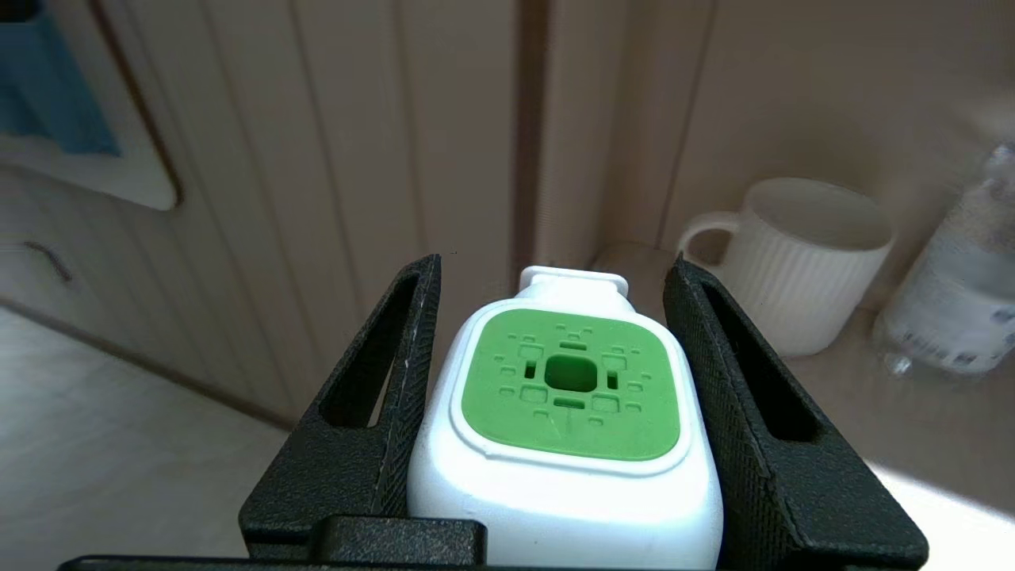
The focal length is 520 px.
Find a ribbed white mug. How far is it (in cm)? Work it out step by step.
Location: (777, 286)
Edges: (746, 196), (855, 307)
Size in pixels = √((855 - 746)² + (307 - 196)²) = 156 px
Physical size ≈ 9.9 cm
Depth = focal length × physical size / size in pixels = 520 × 9.9 / 156 = 33.0 cm
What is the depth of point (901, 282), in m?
0.370
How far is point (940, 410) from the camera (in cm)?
32.7
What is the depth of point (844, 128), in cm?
33.4
